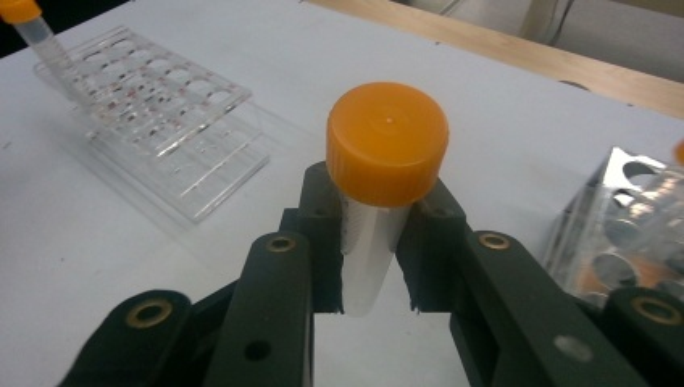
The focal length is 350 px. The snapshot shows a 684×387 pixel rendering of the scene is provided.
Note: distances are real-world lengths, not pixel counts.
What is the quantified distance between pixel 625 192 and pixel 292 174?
217 mm

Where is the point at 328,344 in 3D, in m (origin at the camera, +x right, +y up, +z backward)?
(-0.008, -0.090, -0.208)

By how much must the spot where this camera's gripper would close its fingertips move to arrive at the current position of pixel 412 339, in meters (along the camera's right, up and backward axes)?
(0.033, -0.081, -0.097)

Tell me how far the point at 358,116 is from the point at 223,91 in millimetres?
206

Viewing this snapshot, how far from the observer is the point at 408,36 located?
41.4 centimetres

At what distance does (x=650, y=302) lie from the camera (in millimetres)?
61

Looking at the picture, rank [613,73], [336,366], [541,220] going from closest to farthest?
1. [336,366]
2. [541,220]
3. [613,73]

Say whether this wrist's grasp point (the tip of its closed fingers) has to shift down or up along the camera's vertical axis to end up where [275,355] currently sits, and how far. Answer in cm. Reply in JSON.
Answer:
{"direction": "down", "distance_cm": 1.6}

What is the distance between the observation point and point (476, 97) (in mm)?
344

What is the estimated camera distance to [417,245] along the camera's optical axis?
0.265ft

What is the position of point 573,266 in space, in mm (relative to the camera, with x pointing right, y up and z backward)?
(107, -34, -161)

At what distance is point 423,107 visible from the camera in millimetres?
68

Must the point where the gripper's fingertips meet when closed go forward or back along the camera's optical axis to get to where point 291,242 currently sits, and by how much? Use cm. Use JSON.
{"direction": "back", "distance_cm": 3.8}

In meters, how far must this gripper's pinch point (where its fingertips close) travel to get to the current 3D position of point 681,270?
0.153

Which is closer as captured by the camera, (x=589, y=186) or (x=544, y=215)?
(x=589, y=186)

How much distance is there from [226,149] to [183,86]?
6.6 cm

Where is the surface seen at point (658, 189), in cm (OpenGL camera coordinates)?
(16.7, 0.2, -18.3)

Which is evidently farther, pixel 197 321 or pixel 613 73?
pixel 613 73

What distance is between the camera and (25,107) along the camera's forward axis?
345mm

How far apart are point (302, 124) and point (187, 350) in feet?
0.923

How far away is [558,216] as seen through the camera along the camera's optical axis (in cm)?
25.1

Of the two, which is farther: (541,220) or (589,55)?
(589,55)

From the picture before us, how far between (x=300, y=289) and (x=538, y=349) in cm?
3.7

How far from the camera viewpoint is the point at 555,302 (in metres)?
0.057

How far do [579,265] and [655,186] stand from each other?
0.238 feet

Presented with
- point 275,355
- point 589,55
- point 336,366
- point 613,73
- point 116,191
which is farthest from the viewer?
point 589,55

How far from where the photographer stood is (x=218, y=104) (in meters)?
0.233
